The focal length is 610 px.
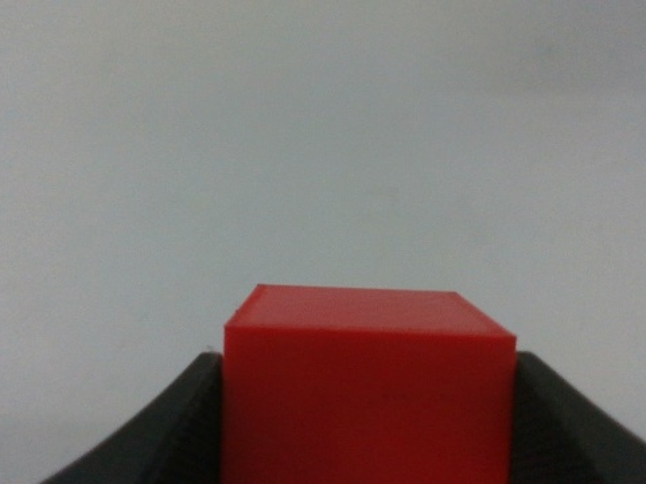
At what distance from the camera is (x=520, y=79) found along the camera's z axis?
0.304 m

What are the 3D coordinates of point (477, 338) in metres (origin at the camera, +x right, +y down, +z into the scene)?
(0.029, 0.018, 0.115)

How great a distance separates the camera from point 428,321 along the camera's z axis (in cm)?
13.1

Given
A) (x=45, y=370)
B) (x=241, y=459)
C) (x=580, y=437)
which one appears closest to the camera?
(x=580, y=437)

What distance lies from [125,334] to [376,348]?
0.231 m

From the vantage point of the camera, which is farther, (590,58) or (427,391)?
(590,58)

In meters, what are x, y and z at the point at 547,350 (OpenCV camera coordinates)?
(0.109, 0.052, 0.296)

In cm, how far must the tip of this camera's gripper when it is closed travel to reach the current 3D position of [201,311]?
20.5

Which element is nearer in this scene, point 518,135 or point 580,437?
point 580,437

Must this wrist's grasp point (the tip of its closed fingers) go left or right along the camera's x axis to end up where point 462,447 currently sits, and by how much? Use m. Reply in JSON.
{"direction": "right", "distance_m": 0.019}

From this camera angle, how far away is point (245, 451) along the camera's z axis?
0.114m

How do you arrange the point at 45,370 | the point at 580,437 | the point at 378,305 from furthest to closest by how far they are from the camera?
1. the point at 45,370
2. the point at 378,305
3. the point at 580,437

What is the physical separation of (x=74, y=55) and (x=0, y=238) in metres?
0.104

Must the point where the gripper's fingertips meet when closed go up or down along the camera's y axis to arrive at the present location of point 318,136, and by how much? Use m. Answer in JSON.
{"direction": "up", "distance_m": 0.085}

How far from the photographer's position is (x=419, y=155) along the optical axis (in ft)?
1.006

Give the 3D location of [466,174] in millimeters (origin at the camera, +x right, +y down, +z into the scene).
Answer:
(72, -34, 304)

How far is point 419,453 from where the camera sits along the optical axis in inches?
4.50

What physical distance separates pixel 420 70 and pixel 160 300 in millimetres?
177

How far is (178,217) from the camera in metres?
0.315

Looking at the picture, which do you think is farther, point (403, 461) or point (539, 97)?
point (539, 97)

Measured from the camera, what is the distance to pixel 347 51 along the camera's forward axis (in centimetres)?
31.2

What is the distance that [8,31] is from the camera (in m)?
0.328

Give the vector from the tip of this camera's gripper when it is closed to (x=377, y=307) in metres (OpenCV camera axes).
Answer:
(0.007, -0.014, 0.043)

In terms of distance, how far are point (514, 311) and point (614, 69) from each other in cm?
12.9

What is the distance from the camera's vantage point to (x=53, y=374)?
317 mm

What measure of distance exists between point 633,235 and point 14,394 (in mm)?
322

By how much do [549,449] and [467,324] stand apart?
37 millimetres
